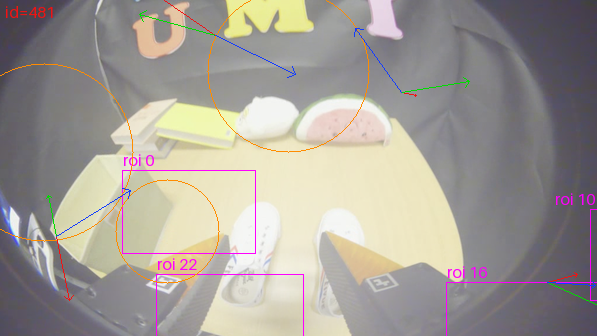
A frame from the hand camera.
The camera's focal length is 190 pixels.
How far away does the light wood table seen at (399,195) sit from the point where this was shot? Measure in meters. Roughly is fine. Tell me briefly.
0.38 m, roughly.
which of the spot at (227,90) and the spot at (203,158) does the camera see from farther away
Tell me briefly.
The more distant is the spot at (227,90).
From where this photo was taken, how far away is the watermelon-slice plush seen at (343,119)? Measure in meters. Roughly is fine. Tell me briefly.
Close to 0.48 m.
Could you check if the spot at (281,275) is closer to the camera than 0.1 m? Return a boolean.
False
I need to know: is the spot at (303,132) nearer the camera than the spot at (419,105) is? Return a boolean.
True
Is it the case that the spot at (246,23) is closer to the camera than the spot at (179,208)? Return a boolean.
False
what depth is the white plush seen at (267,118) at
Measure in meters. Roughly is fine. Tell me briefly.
Roughly 0.50 m from the viewpoint.
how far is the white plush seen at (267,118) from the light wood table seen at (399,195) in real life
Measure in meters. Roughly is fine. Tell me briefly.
0.41 m or so.
